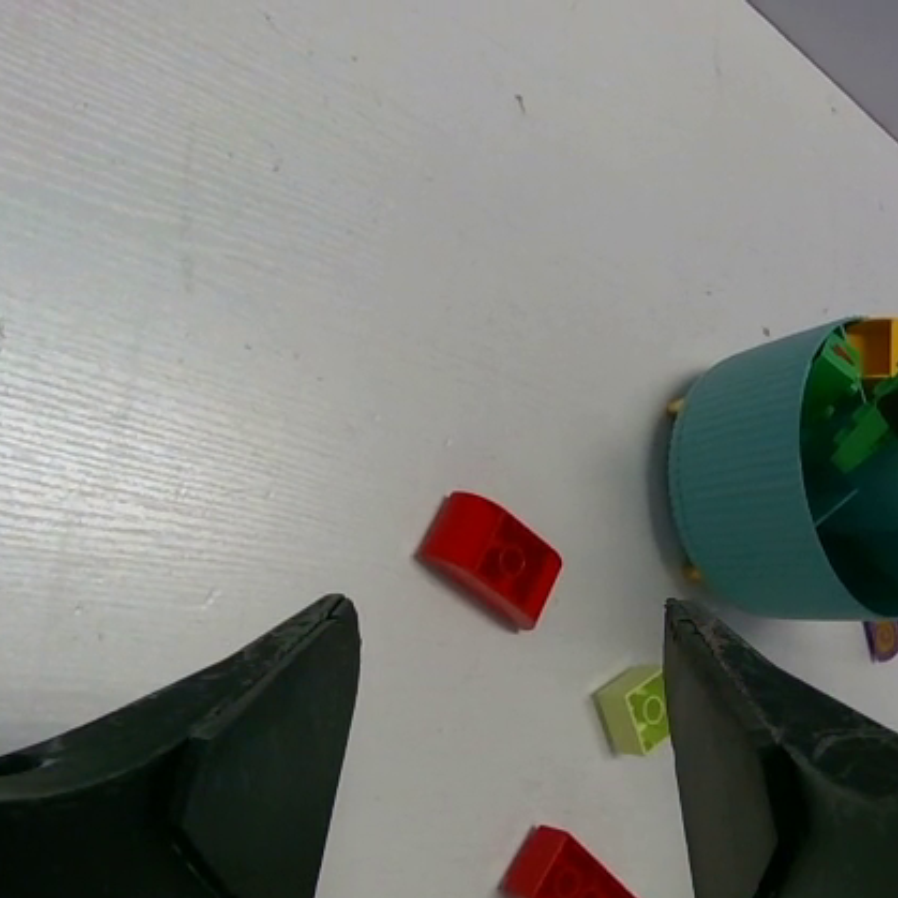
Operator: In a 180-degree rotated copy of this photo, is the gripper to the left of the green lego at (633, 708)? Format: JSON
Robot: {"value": "no"}
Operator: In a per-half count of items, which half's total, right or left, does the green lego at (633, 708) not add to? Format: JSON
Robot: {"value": "left"}
